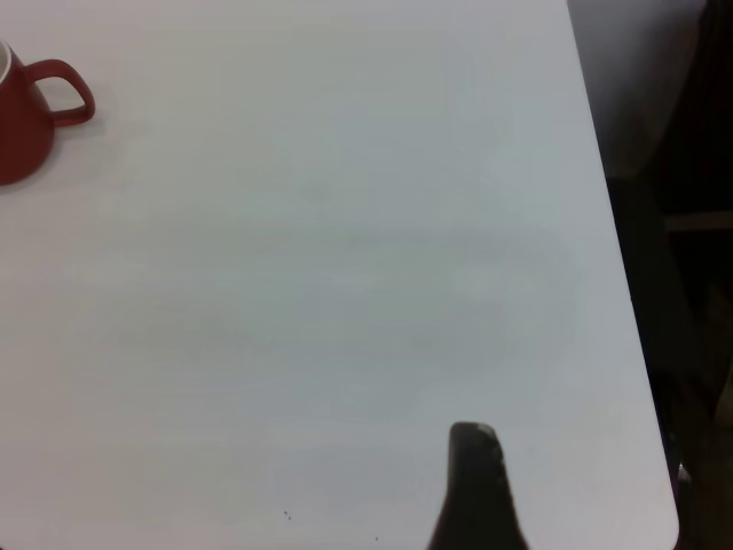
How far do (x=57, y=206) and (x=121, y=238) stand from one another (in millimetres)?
59

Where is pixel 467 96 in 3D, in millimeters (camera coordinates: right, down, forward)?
(92, -158, 599)

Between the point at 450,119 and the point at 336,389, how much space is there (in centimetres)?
25.5

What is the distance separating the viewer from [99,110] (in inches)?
22.82

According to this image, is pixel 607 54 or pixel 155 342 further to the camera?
pixel 607 54

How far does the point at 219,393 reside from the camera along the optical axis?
1.540ft

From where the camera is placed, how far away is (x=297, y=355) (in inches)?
19.03

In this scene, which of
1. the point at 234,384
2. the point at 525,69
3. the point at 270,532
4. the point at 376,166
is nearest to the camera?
the point at 270,532

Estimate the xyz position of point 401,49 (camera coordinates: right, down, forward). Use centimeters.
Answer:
(3.7, -20.5, 62.2)

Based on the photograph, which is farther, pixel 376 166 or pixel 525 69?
pixel 525 69

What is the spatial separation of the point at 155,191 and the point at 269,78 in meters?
0.145

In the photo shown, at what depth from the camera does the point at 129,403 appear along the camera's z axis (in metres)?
0.465

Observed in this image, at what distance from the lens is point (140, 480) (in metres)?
0.442

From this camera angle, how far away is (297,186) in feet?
1.806

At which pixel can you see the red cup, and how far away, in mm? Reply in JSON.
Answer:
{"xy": [17, 131], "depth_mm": 511}

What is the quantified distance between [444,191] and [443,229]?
0.116 feet

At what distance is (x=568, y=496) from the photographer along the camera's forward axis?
44.5cm

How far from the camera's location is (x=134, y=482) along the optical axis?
441mm
